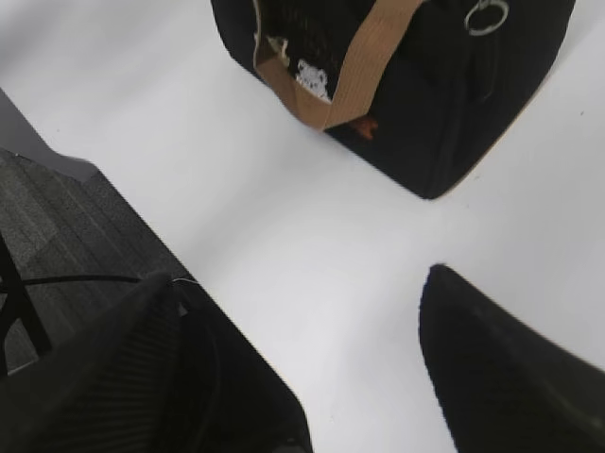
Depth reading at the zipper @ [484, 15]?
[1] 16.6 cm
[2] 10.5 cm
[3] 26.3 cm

[3]

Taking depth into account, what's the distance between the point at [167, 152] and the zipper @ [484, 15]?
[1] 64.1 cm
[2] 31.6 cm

[2]

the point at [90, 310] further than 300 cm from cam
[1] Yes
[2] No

[2]

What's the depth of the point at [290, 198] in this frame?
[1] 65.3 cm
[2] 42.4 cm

[2]

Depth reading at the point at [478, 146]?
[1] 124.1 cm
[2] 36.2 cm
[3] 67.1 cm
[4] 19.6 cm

[2]

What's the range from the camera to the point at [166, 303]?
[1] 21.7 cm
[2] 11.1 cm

[2]

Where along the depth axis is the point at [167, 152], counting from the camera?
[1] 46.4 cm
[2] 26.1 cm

[1]

